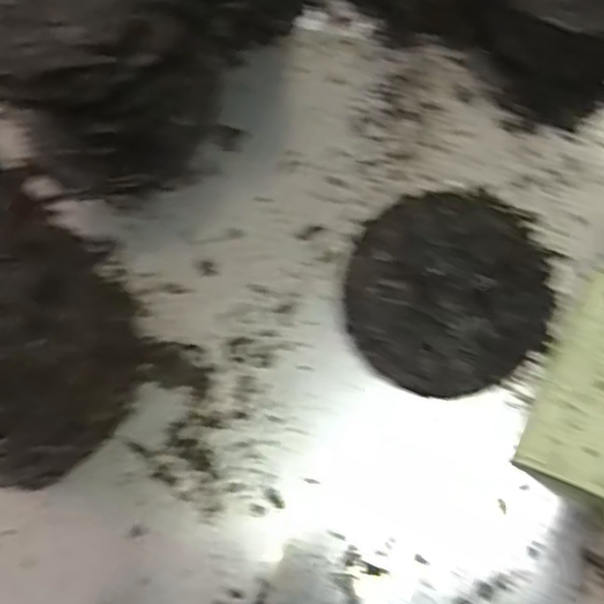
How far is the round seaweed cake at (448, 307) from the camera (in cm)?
67.6
